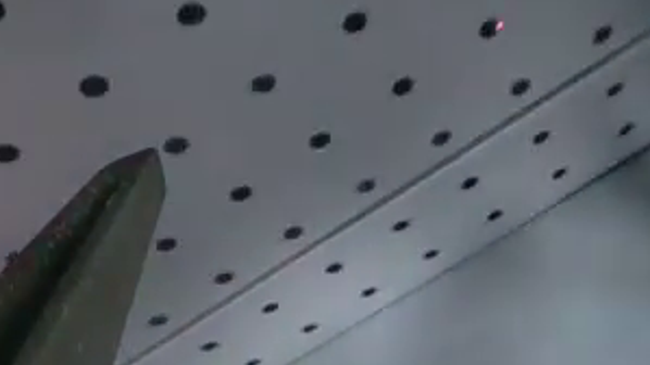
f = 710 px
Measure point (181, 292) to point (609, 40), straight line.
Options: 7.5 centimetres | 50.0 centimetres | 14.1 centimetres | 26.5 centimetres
14.1 centimetres
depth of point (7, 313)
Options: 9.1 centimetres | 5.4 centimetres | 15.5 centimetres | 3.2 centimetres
9.1 centimetres
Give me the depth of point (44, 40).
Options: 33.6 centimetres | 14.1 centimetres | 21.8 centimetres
14.1 centimetres
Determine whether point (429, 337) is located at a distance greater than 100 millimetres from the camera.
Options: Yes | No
Yes
